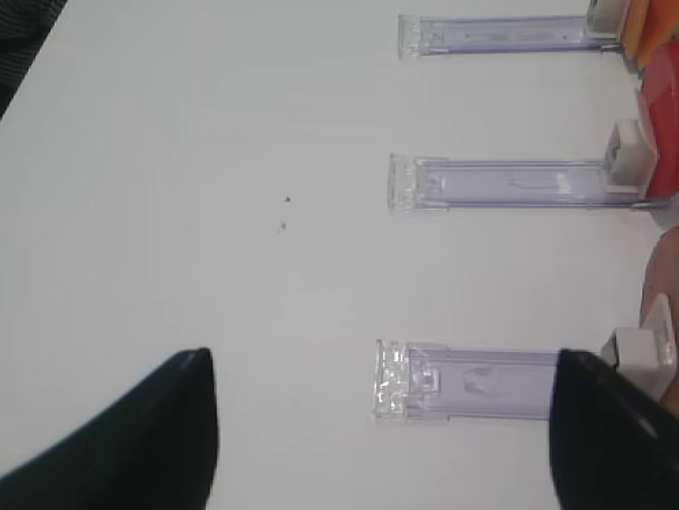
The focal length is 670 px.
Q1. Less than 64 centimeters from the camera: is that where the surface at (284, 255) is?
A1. yes

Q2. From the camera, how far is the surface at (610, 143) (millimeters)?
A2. 371 millimeters

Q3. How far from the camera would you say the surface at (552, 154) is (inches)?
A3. 15.7 inches

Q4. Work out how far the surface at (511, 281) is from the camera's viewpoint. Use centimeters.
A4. 35.7 centimeters

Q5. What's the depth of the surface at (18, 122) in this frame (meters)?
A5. 0.479 meters

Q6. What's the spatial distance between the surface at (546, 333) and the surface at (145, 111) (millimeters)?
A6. 306 millimeters

